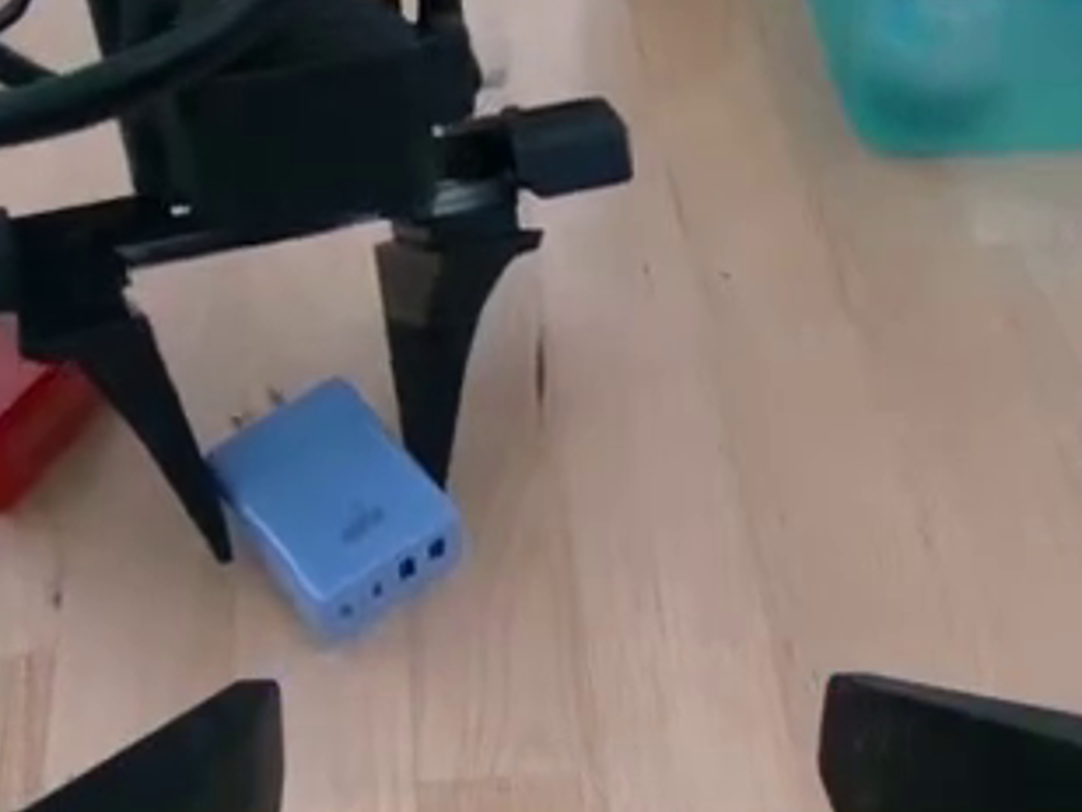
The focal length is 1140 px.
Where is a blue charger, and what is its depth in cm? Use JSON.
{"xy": [337, 512], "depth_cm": 29.1}
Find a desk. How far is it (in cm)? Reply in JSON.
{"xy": [747, 582], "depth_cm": 30.8}
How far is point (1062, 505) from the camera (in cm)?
31.7
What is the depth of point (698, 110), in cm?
39.8
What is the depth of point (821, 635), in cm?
30.0
